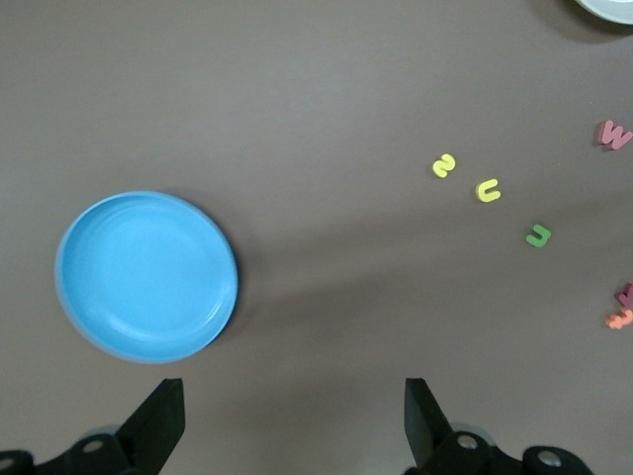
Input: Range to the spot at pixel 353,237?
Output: Depth: 17.5 inches.
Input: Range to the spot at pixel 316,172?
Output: Depth: 16.9 inches.
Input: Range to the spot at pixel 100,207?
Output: Depth: 16.1 inches.
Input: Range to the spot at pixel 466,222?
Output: Depth: 17.6 inches.
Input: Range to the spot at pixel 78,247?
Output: Depth: 16.7 inches.
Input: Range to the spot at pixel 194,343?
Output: Depth: 17.7 inches.
